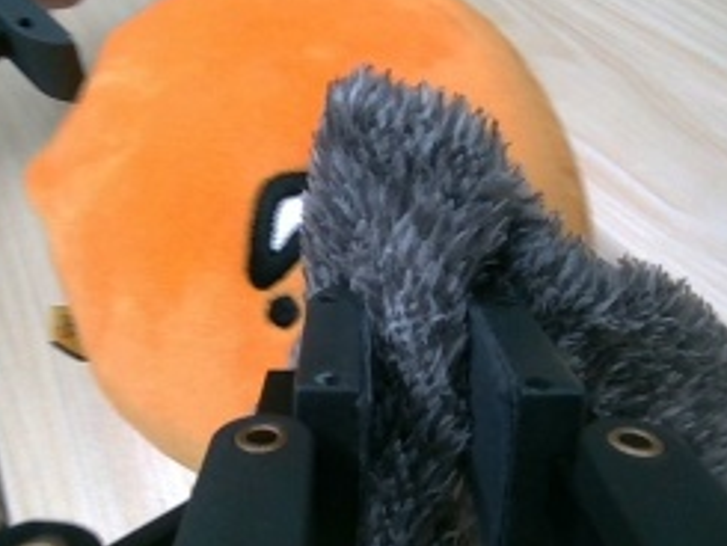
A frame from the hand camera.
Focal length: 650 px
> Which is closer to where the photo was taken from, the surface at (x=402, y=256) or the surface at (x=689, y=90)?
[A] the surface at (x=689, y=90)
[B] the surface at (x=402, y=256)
[B]
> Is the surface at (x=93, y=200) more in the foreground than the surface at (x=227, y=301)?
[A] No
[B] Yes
[A]
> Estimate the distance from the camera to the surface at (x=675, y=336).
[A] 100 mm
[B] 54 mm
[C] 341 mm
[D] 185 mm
[A]
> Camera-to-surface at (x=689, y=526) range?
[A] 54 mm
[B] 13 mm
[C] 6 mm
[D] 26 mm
[A]
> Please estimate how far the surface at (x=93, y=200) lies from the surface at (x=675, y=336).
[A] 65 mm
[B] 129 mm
[B]
